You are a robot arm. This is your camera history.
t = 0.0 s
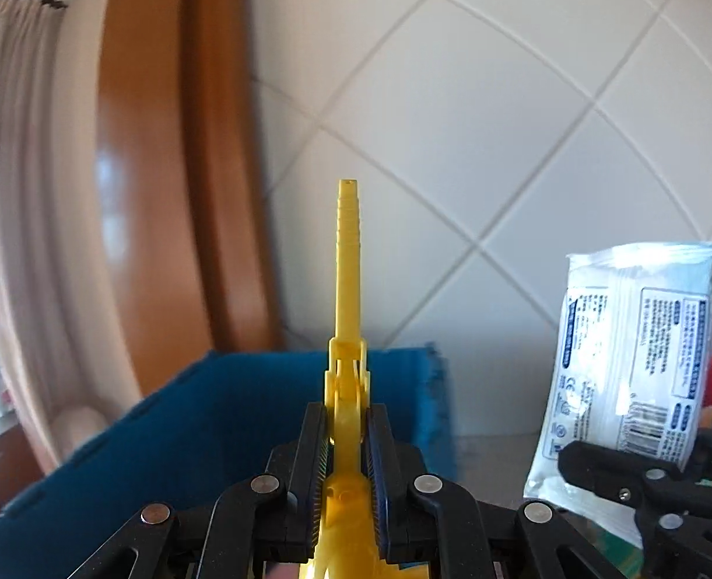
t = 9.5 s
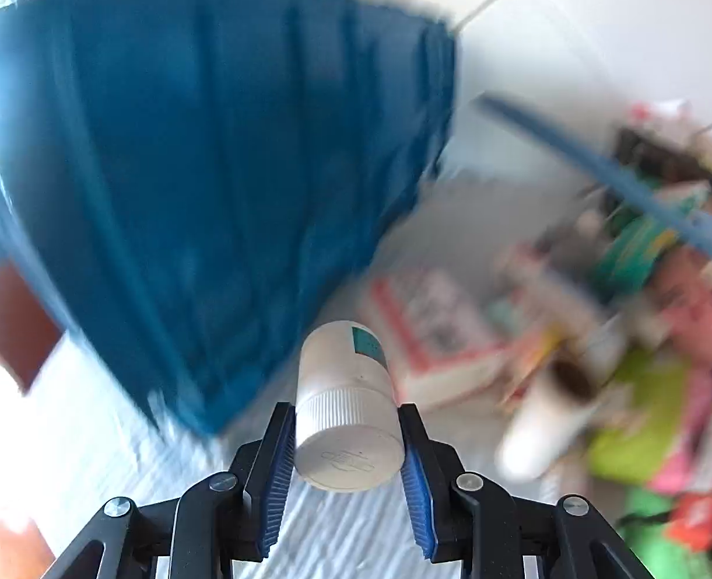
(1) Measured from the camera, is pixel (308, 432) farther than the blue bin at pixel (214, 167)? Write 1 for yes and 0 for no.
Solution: 0
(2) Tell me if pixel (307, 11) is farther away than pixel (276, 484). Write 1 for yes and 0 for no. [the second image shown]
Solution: 1
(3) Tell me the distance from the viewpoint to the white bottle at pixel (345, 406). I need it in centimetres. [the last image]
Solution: about 9.5 centimetres
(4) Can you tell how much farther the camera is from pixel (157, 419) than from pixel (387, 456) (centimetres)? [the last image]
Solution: about 9.8 centimetres
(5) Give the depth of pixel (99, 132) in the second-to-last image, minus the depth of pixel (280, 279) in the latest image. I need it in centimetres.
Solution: 44.4 centimetres
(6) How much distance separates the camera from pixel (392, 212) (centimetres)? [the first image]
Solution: about 71.8 centimetres
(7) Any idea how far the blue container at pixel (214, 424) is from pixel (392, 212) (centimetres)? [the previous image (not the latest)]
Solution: about 52.4 centimetres
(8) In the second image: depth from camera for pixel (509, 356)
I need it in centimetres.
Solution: about 28.5 centimetres
